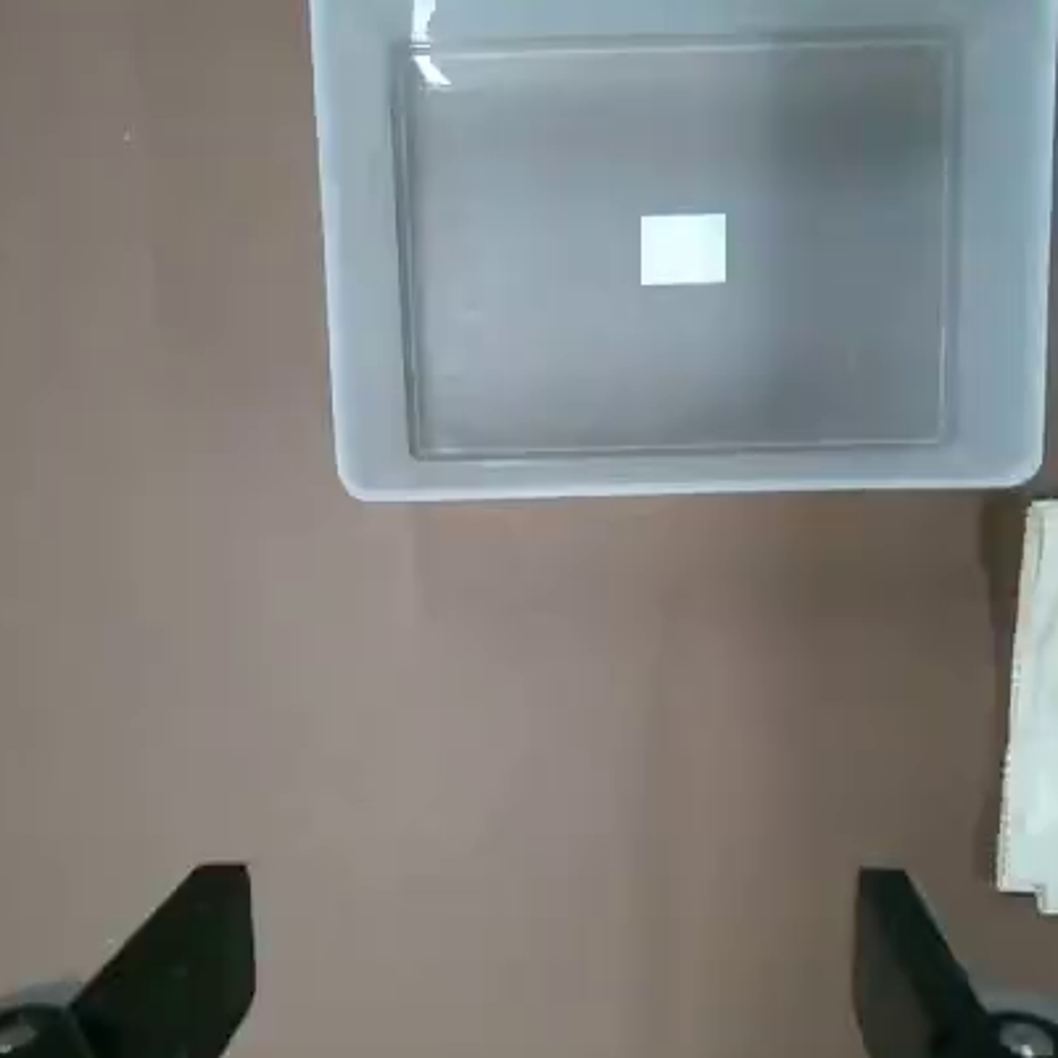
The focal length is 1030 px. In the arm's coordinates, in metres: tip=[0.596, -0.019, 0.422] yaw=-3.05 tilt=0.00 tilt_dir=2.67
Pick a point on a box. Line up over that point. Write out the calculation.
Box: at (365, 251)
Going straight down, the gripper lands at: (610, 546)
Offset right in the image ≈ -0.116 m
Offset up in the image ≈ 0.153 m
Image right, in the arm's axes = (cos(yaw), sin(yaw)) = (cos(-3.05), sin(-3.05)) = (-0.996, -0.091)
Image up, in the arm's axes = (-sin(yaw), cos(yaw)) = (0.091, -0.996)
Move = offset right · image right + offset up · image up = -0.116 · (-0.996, -0.091) + 0.153 · (0.091, -0.996) = (0.129, -0.142) m
Goal = tip + move = (0.596, -0.019) + (0.129, -0.142) = (0.725, -0.161) m
Length of the move = √(0.129² + (-0.142)²) = 0.192 m
Lined up before moving (within 0.02 m)? 0.192 ≥ 0.02, so no
